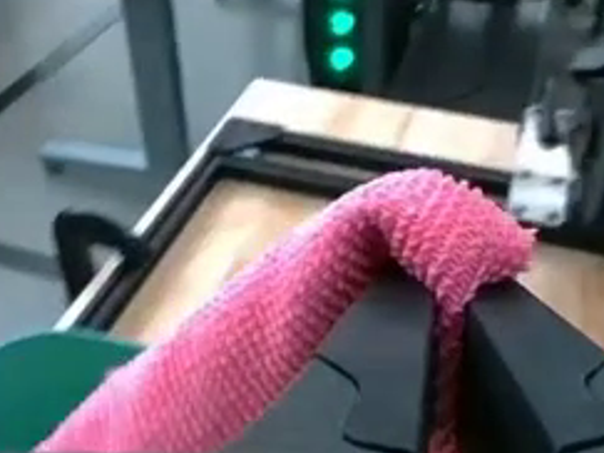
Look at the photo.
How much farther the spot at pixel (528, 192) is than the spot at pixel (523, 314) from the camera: 65 cm.
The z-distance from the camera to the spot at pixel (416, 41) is 262 cm.
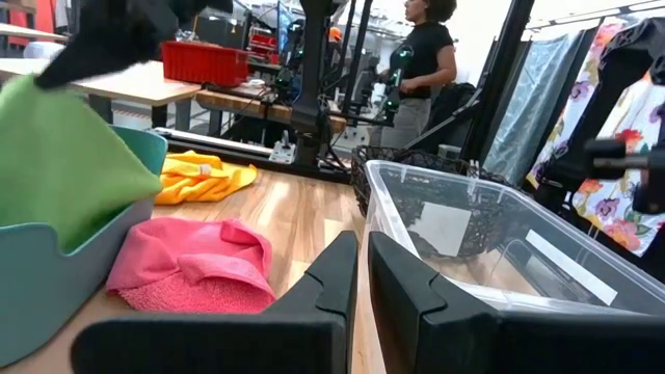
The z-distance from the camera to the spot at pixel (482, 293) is 18 cm.
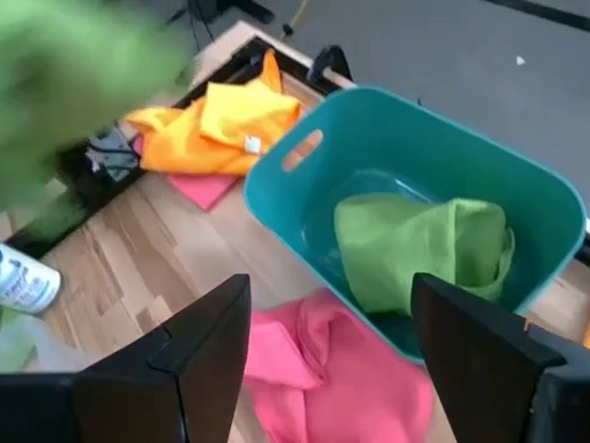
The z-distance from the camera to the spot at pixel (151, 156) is 60 cm.
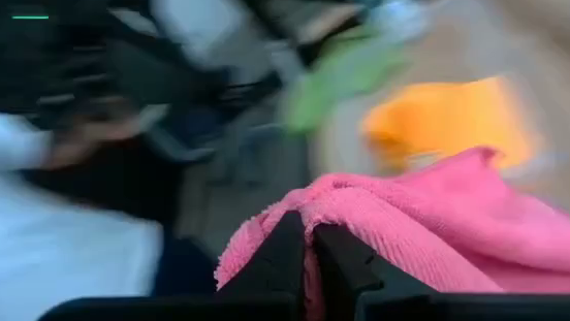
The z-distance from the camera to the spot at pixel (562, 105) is 40 cm.
